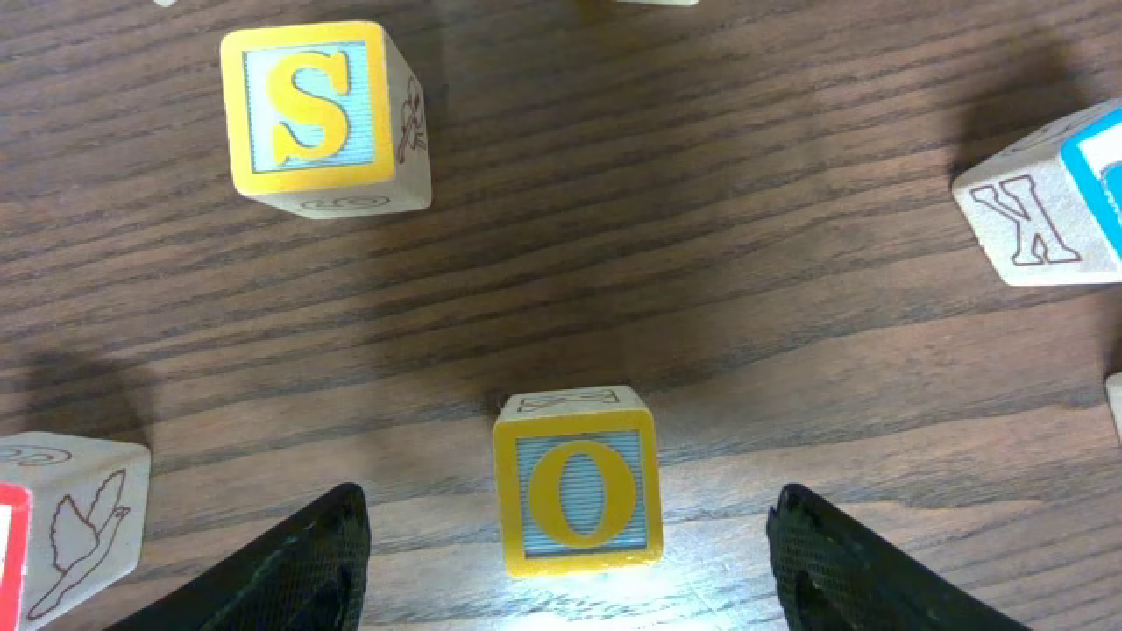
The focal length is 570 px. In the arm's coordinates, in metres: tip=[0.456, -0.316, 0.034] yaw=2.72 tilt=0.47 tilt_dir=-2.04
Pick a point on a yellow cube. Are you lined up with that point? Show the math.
Yellow cube: pixel (574, 435)
Spot straight below the gripper: (558, 502)
Error right in the picture ≈ 0.002 m
Error up in the picture ≈ 0.012 m
Picture right, in the arm's axes = (cos(yaw), sin(yaw)) = (cos(2.72), sin(2.72)) = (-0.912, 0.409)
Picture up, in the arm's axes = (-sin(yaw), cos(yaw)) = (-0.409, -0.912)
Move = error right × picture right + error up × picture up = 0.002 × (-0.912, 0.409) + 0.012 × (-0.409, -0.912) = (-0.007, -0.010) m
Target = tip + move = (0.456, -0.316) + (-0.007, -0.010) = (0.449, -0.326) m
Length of the move = √((-0.007)² + (-0.010)²) = 0.012 m
Lined up (within 0.02 m)? 0.012 < 0.02, so yes
